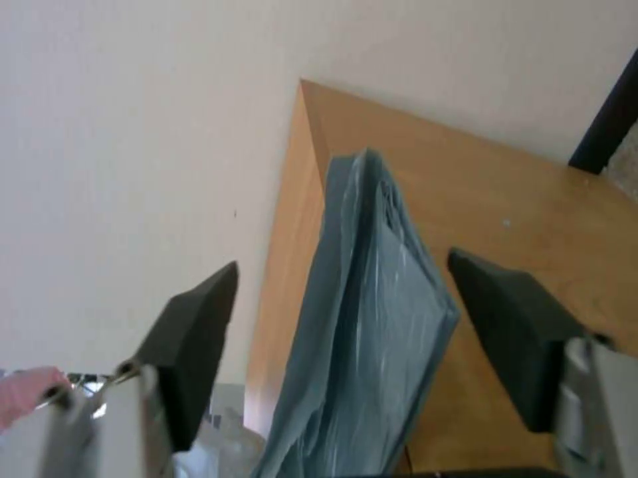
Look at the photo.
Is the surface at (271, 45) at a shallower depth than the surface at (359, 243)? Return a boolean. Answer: False
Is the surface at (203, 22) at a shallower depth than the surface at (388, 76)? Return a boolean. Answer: True
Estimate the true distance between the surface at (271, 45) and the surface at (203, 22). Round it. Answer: Roughly 7cm in a straight line.
